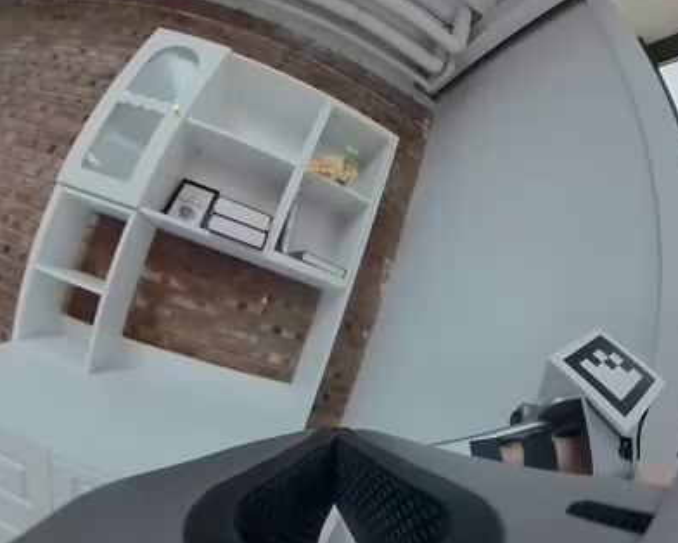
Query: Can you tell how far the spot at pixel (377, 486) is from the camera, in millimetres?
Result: 69mm
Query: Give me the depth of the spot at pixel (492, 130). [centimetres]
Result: 104.3cm
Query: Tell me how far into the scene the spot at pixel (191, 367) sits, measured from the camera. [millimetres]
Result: 875mm
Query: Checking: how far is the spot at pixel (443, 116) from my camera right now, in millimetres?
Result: 1446mm
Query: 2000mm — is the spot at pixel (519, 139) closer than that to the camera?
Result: yes
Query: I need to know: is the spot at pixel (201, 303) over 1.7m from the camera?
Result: no
